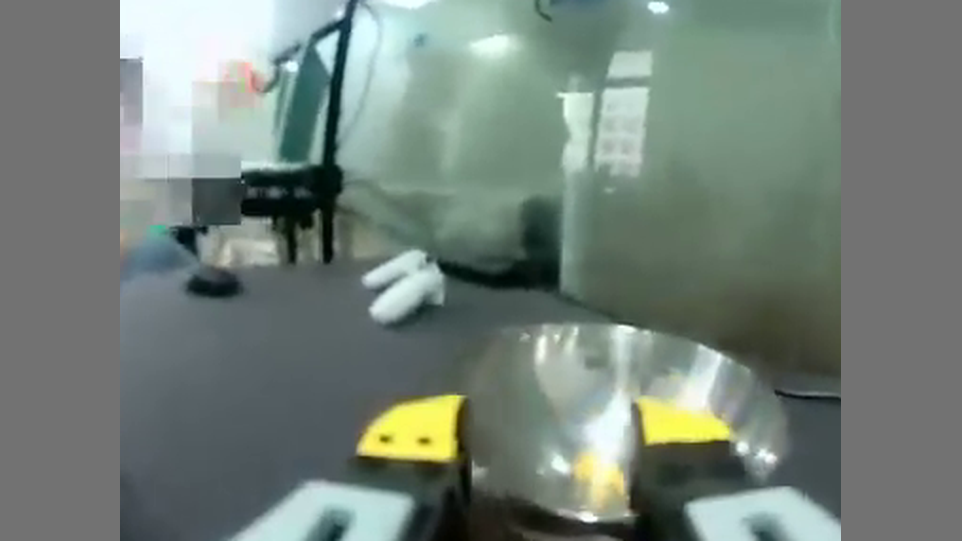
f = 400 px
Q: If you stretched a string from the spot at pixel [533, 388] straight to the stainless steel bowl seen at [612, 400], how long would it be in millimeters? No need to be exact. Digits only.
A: 56
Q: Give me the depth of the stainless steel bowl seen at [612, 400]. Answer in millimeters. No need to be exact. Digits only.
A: 256
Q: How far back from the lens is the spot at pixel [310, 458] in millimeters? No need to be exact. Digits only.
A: 249
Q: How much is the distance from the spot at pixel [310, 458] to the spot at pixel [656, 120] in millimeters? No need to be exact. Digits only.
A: 562
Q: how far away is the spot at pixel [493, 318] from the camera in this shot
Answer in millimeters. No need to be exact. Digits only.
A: 539
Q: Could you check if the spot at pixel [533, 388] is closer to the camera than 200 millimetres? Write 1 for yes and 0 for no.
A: 0
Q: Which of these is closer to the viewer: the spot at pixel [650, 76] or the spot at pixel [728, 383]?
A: spot at pixel [728, 383]
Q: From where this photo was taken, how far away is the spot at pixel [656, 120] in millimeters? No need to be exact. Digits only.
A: 488
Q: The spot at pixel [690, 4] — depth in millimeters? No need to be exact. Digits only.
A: 398
